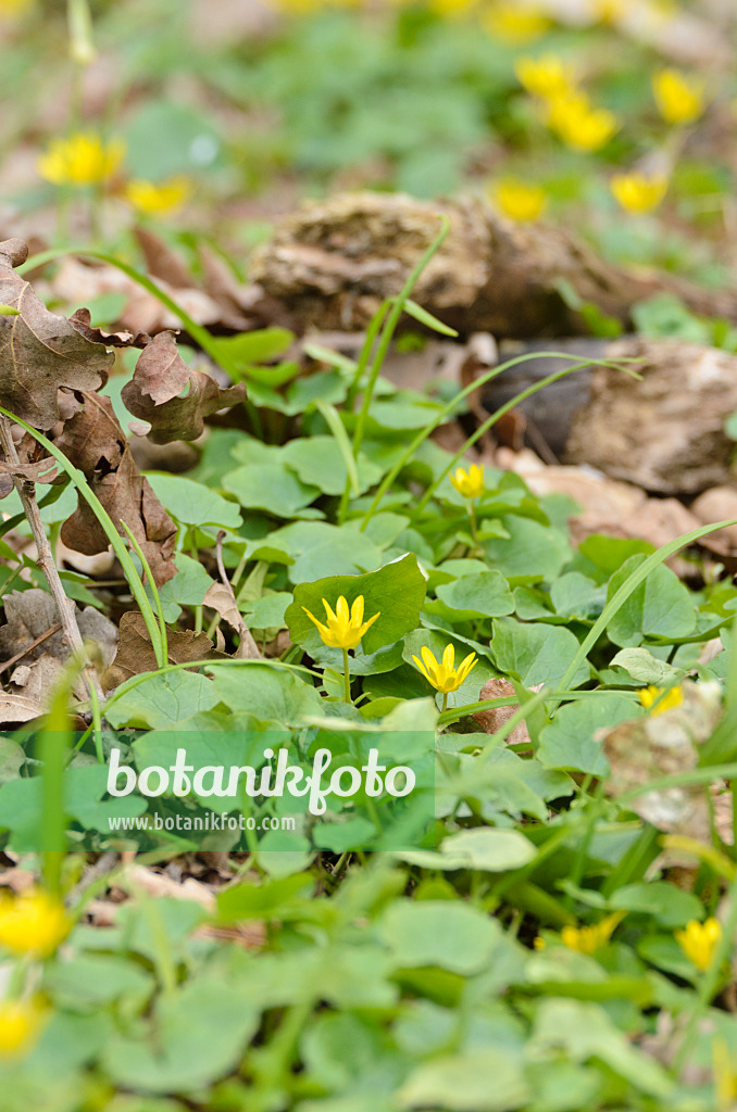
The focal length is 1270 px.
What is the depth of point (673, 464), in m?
0.57
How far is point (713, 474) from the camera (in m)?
0.57
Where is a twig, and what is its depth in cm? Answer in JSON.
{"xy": [242, 629], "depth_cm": 41.0}
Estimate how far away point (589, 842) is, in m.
0.33
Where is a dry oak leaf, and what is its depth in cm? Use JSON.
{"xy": [115, 490], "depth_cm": 40.9}
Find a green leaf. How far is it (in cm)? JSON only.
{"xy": [185, 1039], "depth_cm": 28.1}
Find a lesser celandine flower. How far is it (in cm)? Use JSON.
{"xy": [342, 631], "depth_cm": 35.9}
